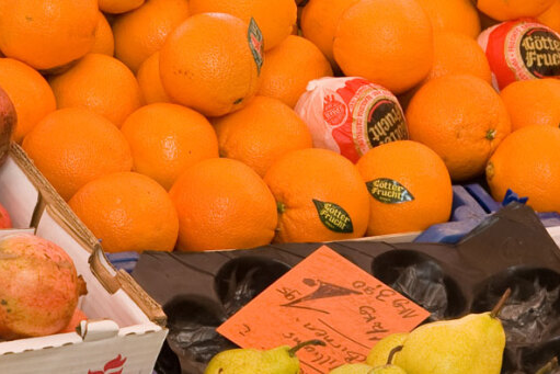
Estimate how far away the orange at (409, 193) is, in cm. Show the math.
Endpoints: (359, 174), (449, 174)
Actual span: about 17.5 cm
Span in pixels = 449 - 359 = 90 px
Focal length: about 1230 px
Depth = focal length * actual span / span in pixels = 1230 * 17.5 / 90 = 239.2 cm
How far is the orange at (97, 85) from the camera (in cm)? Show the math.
Endpoints: (52, 89), (140, 89)
Actual span: about 17.4 cm
Span in pixels = 140 - 52 = 88 px
Depth = focal length * actual span / span in pixels = 1230 * 17.4 / 88 = 243.2 cm
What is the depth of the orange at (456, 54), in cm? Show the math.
Endpoints: (428, 77), (491, 77)
Actual span: about 14.3 cm
Span in pixels = 491 - 428 = 63 px
Depth = focal length * actual span / span in pixels = 1230 * 14.3 / 63 = 279.2 cm
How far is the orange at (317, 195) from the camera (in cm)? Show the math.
Endpoints: (273, 195), (370, 195)
Actual span: about 18.1 cm
Span in pixels = 370 - 273 = 97 px
Depth = focal length * actual span / span in pixels = 1230 * 18.1 / 97 = 229.5 cm
